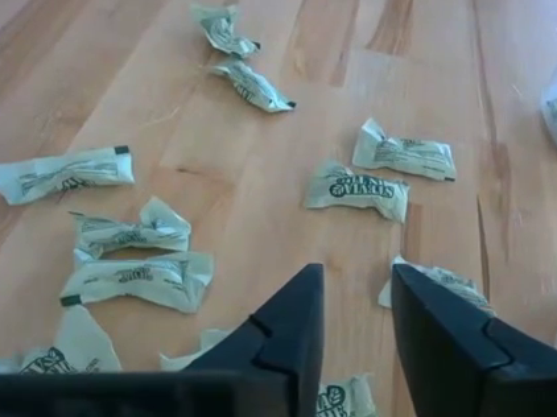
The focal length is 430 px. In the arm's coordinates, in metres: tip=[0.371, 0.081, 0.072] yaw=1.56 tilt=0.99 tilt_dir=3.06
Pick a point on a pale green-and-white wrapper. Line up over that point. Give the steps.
Pale green-and-white wrapper: at (168, 280)
Where the gripper would land: (328, 376)
Error right in the picture ≈ -0.068 m
Error up in the picture ≈ 0.032 m
Picture right, in the arm's axes = (cos(yaw), sin(yaw)) = (cos(1.56), sin(1.56)) = (0.011, 1.000)
Picture up, in the arm's axes = (-sin(yaw), cos(yaw)) = (-1.000, 0.011)
Move = error right × picture right + error up × picture up = -0.068 × (0.011, 1.000) + 0.032 × (-1.000, 0.011) = (-0.033, -0.068) m
Goal = tip + move = (0.371, 0.081) + (-0.033, -0.068) = (0.338, 0.013) m
Length of the move = √((-0.033)² + (-0.068)²) = 0.076 m
Lined up before moving (within 0.02 m)? 0.076 ≥ 0.02, so no
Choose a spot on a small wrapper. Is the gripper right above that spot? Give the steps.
Small wrapper: at (25, 181)
Where the gripper would land: (328, 376)
Error right in the picture ≈ -0.141 m
Error up in the picture ≈ 0.076 m
Picture right, in the arm's axes = (cos(yaw), sin(yaw)) = (cos(1.56), sin(1.56)) = (0.011, 1.000)
Picture up, in the arm's axes = (-sin(yaw), cos(yaw)) = (-1.000, 0.011)
Move = error right × picture right + error up × picture up = -0.141 × (0.011, 1.000) + 0.076 × (-1.000, 0.011) = (-0.078, -0.140) m
Goal = tip + move = (0.371, 0.081) + (-0.078, -0.140) = (0.293, -0.059) m
Length of the move = √((-0.078)² + (-0.140)²) = 0.160 m
Lined up (within 0.02 m)? 0.160 ≥ 0.02, so no
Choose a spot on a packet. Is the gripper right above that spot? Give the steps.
Packet: at (421, 157)
Where the gripper would land: (328, 376)
Error right in the picture ≈ 0.052 m
Error up in the picture ≈ 0.119 m
Picture right, in the arm's axes = (cos(yaw), sin(yaw)) = (cos(1.56), sin(1.56)) = (0.011, 1.000)
Picture up, in the arm's axes = (-sin(yaw), cos(yaw)) = (-1.000, 0.011)
Move = error right × picture right + error up × picture up = 0.052 × (0.011, 1.000) + 0.119 × (-1.000, 0.011) = (-0.118, 0.053) m
Goal = tip + move = (0.371, 0.081) + (-0.118, 0.053) = (0.253, 0.134) m
Length of the move = √((-0.118)² + 0.053²) = 0.129 m
Lined up (within 0.02 m)? 0.129 ≥ 0.02, so no
